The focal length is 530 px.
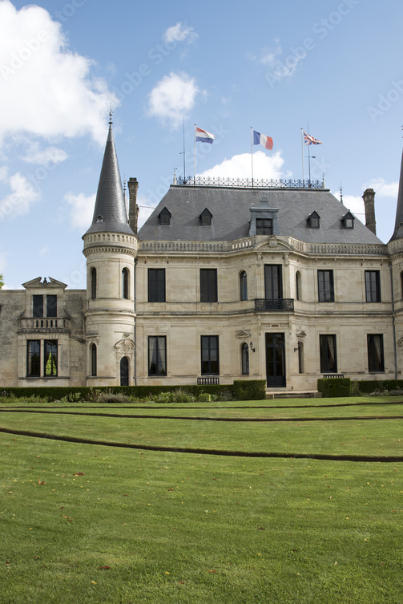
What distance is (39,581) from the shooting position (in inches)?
176

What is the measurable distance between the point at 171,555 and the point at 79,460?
5375 millimetres

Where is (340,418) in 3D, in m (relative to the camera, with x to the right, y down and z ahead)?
(4.69, 3.91, 17.32)

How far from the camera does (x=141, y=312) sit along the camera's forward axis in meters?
37.0

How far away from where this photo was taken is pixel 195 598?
411 centimetres

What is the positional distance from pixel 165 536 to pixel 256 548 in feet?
3.38

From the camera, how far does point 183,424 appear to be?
16203mm

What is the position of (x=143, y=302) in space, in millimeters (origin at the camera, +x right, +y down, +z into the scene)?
(-4006, 25, 37046)

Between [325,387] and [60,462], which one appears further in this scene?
[325,387]

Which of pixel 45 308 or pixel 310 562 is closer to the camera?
pixel 310 562

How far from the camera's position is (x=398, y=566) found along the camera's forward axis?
4.61 meters

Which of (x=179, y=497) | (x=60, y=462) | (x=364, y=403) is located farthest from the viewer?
(x=364, y=403)

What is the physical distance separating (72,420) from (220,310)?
21.4 m

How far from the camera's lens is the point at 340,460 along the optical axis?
9868 mm

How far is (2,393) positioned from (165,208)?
56.2 feet

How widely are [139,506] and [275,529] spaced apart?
191 cm

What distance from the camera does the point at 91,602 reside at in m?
4.10

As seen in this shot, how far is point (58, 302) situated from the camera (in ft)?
125

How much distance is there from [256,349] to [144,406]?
12917mm

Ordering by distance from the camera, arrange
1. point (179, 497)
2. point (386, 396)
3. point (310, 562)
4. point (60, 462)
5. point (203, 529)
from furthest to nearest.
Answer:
1. point (386, 396)
2. point (60, 462)
3. point (179, 497)
4. point (203, 529)
5. point (310, 562)

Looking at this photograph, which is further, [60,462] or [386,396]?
[386,396]

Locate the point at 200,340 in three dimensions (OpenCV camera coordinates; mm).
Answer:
(-44, 2734, 37191)

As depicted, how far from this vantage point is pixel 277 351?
3562 centimetres
